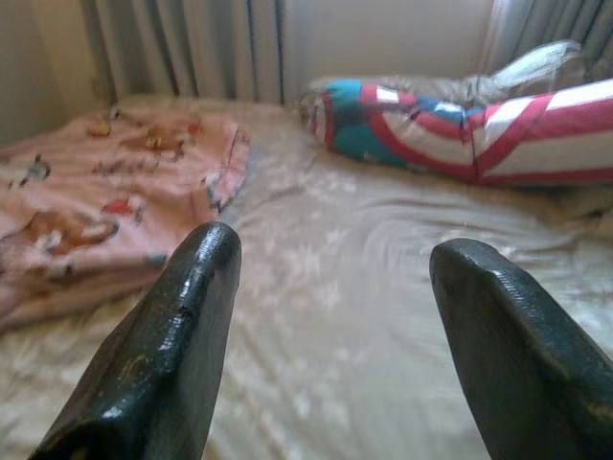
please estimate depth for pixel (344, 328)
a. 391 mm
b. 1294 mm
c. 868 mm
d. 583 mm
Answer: d
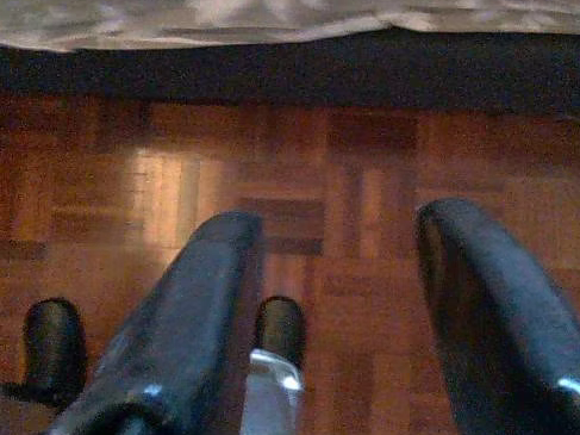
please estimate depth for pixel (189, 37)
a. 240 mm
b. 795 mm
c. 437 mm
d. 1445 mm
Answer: c
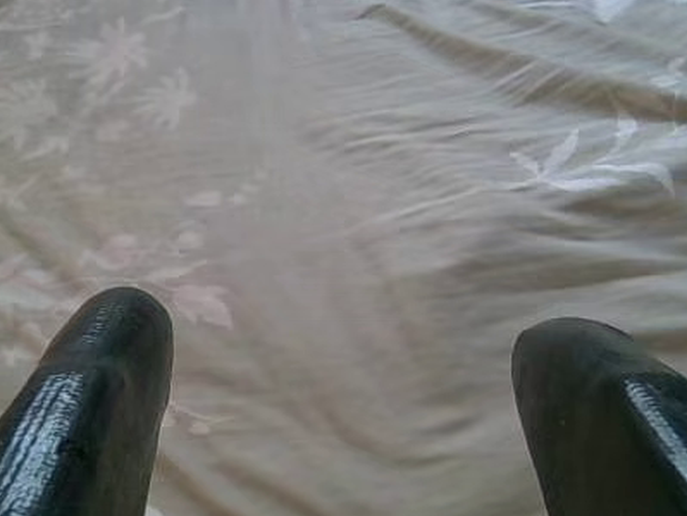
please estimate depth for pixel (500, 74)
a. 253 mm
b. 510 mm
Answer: b
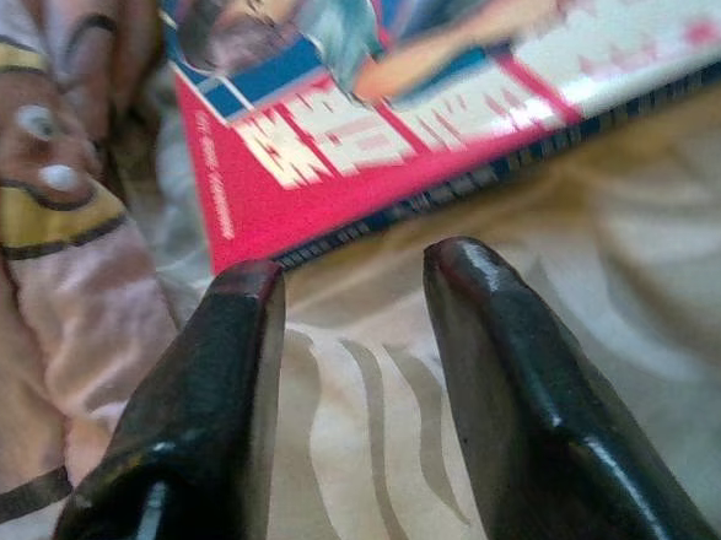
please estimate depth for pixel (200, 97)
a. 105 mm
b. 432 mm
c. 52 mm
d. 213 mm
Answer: d
